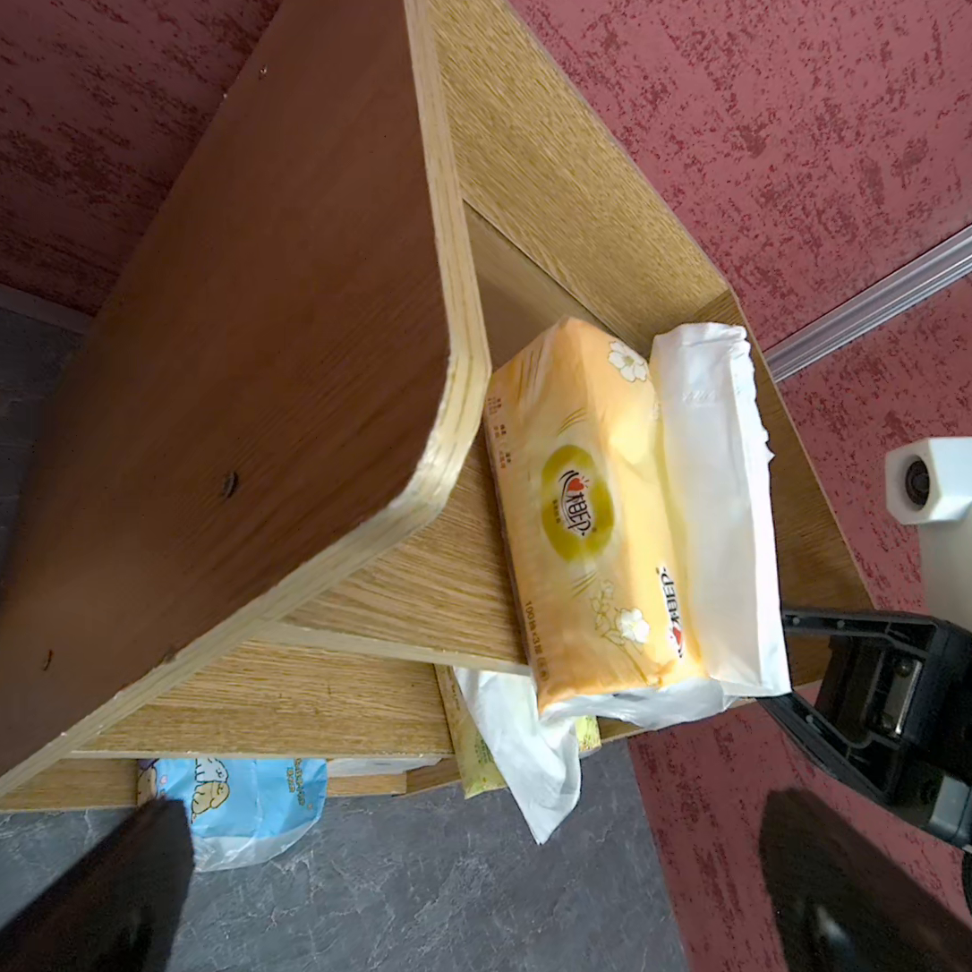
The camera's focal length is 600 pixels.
- In the real world, how long is the yellow pack at (x=570, y=402), in centimetres? Number only.
= 12.1
- how wide the yellow pack at (x=570, y=402) is, in centimetres? Number only.
= 5.8
- depth check: the yellow pack at (x=570, y=402) vs the blue pack at (x=254, y=801), which is farther
= blue pack
- Can you estimate how far the blue pack at (x=254, y=801) is from the yellow pack at (x=570, y=402), in centimetres? Number only.
= 31.8
